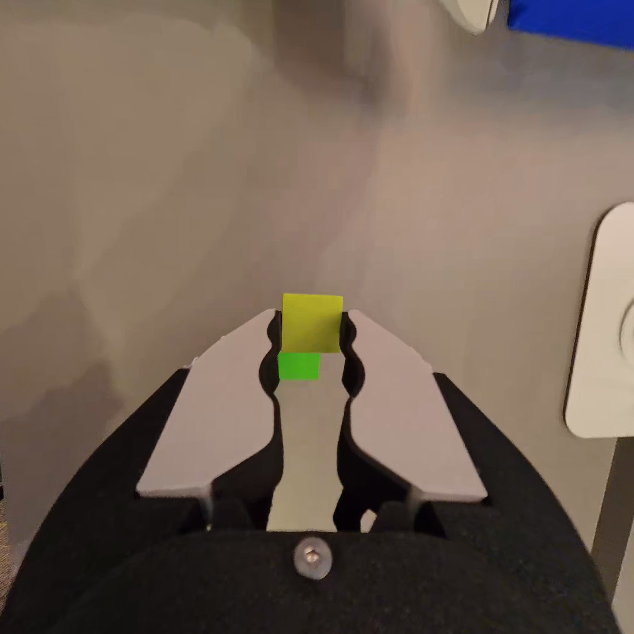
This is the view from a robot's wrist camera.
Prompt: Compute the depth of point (252, 13) in camera coordinates. I need it in mm.
Response: 238

Prompt: checking depth order, point (10, 273) or point (453, 142) nearer the camera?
Response: point (10, 273)

Prompt: how far away is point (184, 265) from the camera in this shot
I need it in mm.
Response: 244

Prompt: i need the depth for point (172, 362)
I need it in mm.
Response: 248

Prompt: Depth of point (55, 250) from the viewer in mm?
Response: 227

Prompt: camera to point (601, 255) distance pls
I need it in mm.
Response: 302

